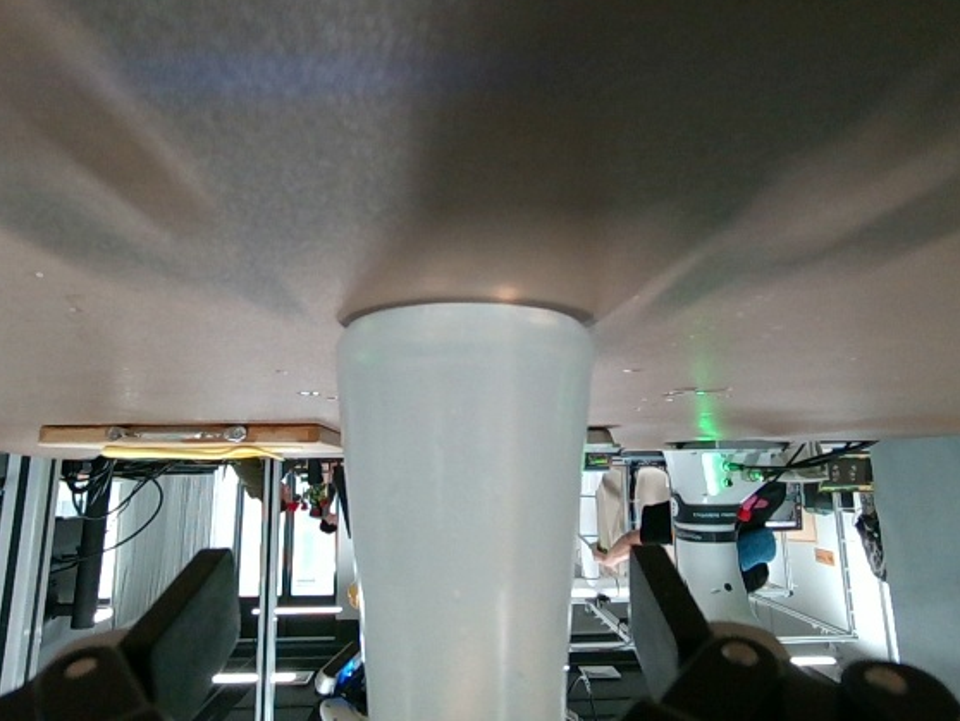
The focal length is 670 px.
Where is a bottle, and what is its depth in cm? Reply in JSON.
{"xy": [461, 498], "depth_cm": 15.8}
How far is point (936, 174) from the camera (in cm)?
9.2
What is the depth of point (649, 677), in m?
0.13
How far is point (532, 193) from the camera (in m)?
0.10
